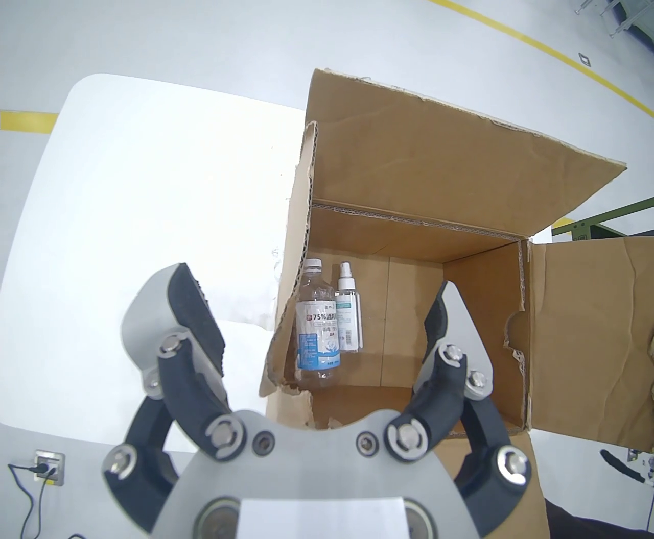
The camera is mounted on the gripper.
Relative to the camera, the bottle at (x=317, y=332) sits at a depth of 13.2 in.
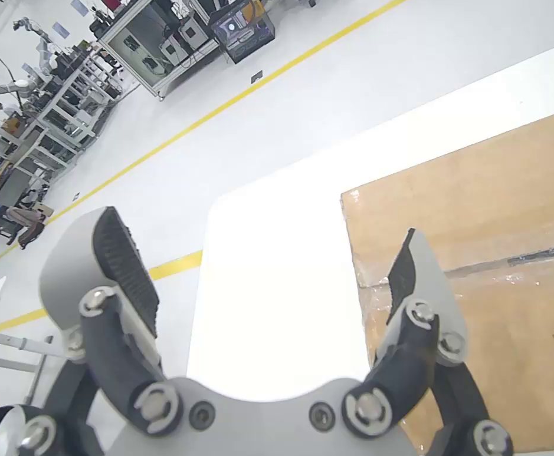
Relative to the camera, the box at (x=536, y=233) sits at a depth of 8.2 in.
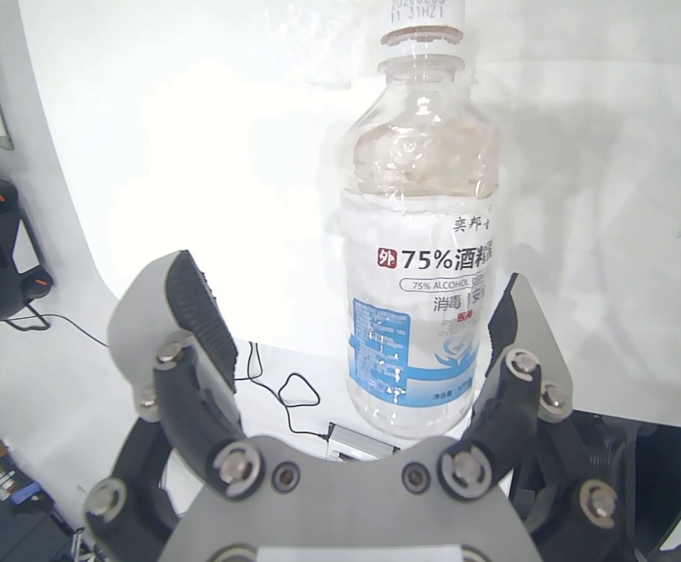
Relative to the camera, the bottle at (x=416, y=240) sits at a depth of 3.8 in.
